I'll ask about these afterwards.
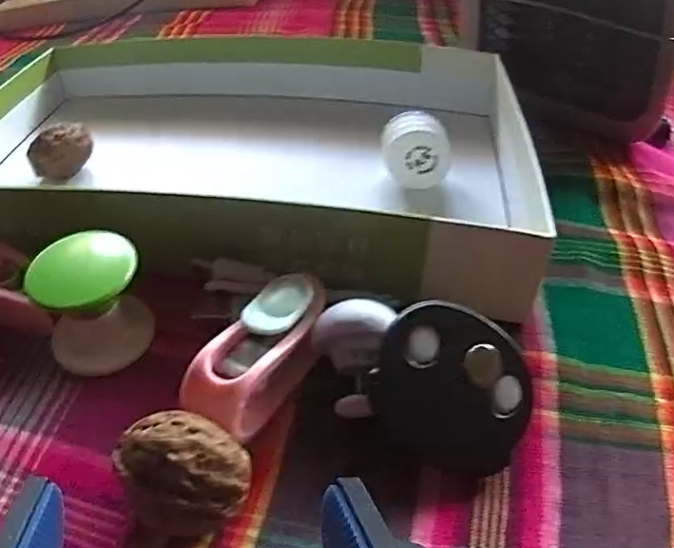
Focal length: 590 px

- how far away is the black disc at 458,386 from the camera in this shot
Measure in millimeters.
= 144
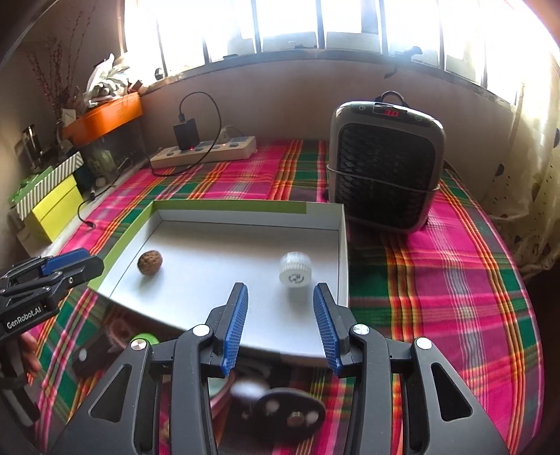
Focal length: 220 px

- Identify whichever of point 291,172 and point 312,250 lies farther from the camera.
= point 291,172
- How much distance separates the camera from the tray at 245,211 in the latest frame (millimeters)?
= 235
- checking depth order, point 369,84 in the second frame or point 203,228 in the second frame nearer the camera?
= point 203,228 in the second frame
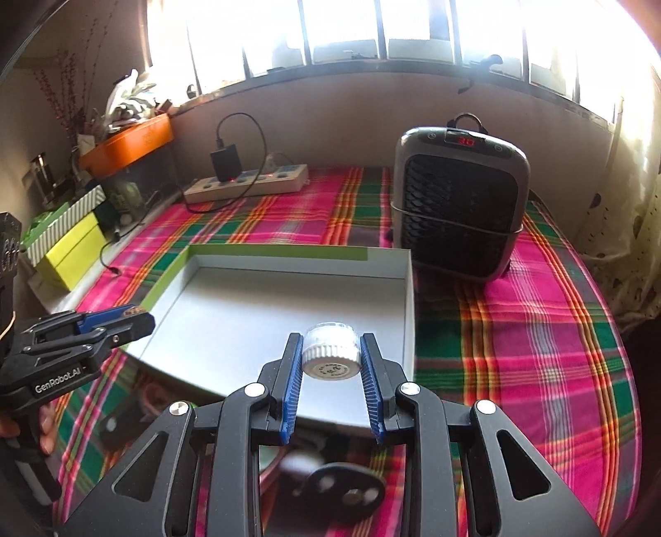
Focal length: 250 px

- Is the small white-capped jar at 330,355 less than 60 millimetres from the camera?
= no
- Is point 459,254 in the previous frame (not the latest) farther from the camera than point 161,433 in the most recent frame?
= yes
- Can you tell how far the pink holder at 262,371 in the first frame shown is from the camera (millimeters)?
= 140
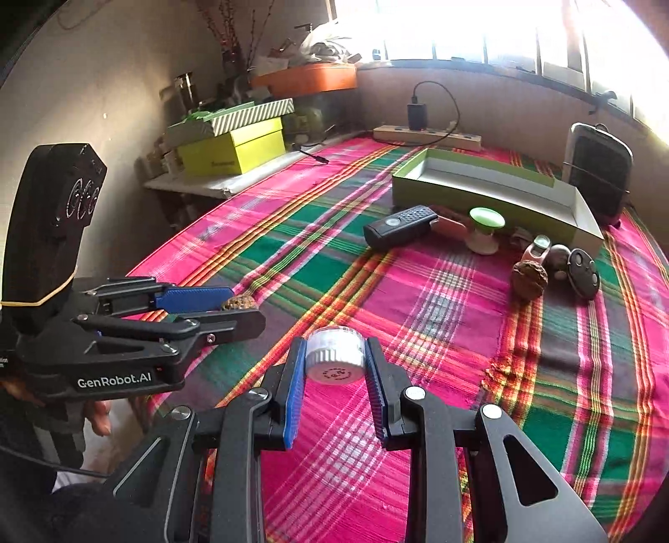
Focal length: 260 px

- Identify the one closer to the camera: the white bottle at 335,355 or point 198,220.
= white bottle at 335,355
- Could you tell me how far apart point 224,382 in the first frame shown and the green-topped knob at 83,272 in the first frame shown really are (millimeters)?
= 53
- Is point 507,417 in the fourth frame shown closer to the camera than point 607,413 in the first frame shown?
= yes
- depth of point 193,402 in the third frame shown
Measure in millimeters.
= 159
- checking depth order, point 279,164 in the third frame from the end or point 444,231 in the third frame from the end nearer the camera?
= point 444,231 in the third frame from the end
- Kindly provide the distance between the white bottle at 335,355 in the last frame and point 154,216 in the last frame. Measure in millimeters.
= 1112
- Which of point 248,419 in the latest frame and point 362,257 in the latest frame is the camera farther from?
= point 362,257 in the latest frame
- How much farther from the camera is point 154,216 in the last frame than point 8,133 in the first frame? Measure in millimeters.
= 612
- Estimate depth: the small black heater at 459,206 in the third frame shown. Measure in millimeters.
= 175
